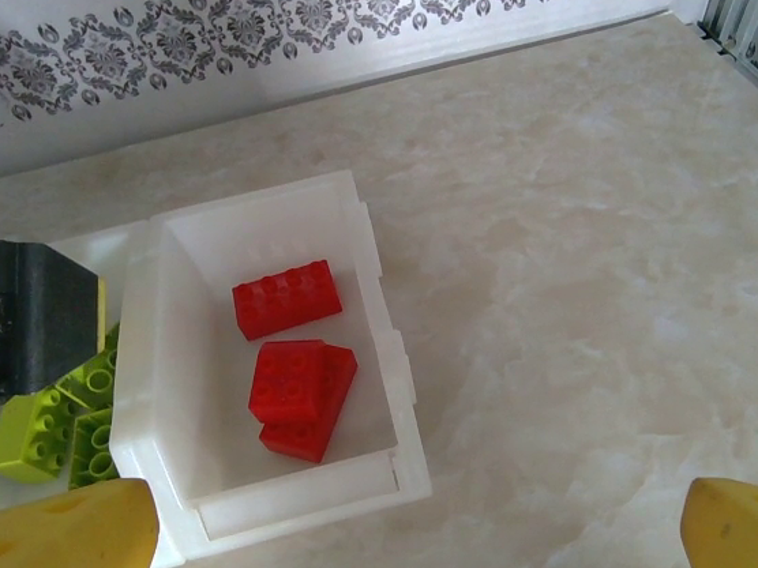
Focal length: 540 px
From the camera's viewpoint, would 'go left of the lime green lego at pixel (27, 451)' be a good hint for finding the red lego at pixel (288, 298)?

No.

Reading this image like a line of Arabic text, which would you reach first, the lime green lego at pixel (27, 451) or the red lego at pixel (288, 298)?

The red lego.

